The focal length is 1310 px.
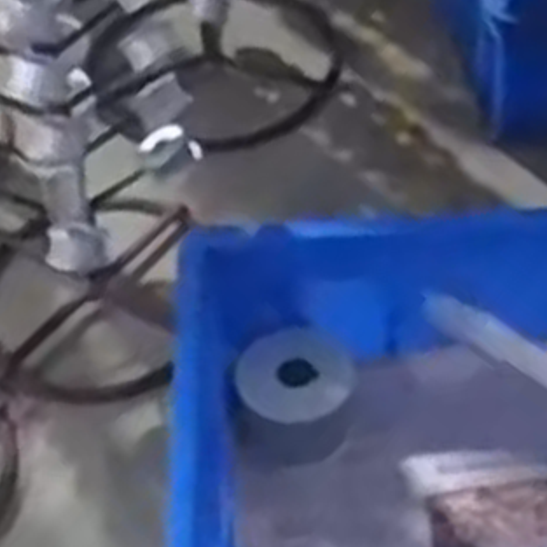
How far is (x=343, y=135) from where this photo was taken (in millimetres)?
1086

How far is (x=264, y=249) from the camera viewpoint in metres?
0.850

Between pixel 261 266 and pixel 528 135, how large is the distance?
30.1 cm

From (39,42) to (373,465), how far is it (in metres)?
0.356

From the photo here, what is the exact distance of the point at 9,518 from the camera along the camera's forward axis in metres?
0.883

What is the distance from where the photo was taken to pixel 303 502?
865mm

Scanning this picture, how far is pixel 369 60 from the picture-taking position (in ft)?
3.729

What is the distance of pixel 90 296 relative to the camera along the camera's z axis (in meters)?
0.994

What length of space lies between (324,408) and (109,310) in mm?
208

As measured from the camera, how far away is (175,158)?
0.928 m

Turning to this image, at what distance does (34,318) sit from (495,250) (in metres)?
0.355

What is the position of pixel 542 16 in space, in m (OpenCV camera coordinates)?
(0.201, -0.192, 0.963)

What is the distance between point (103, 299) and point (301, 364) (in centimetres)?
19.5

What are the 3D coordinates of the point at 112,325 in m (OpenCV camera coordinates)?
(-0.115, 0.037, 0.975)

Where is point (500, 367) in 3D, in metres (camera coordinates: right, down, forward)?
(0.151, 0.063, 0.872)

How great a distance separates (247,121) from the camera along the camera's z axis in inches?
45.06

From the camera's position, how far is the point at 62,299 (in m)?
0.999

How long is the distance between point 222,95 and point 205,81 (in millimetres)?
20
